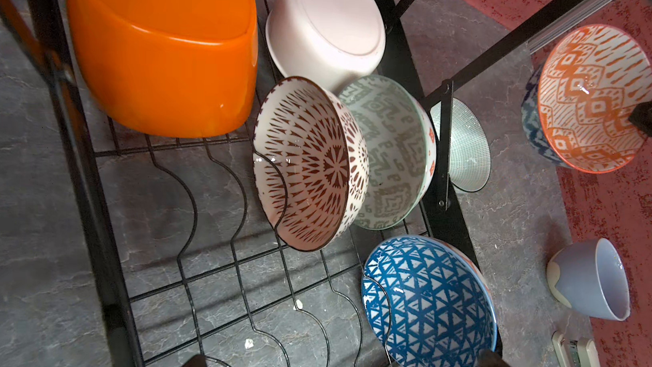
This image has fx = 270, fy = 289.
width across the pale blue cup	127 millimeters.
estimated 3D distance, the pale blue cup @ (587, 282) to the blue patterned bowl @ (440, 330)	325 millimeters.
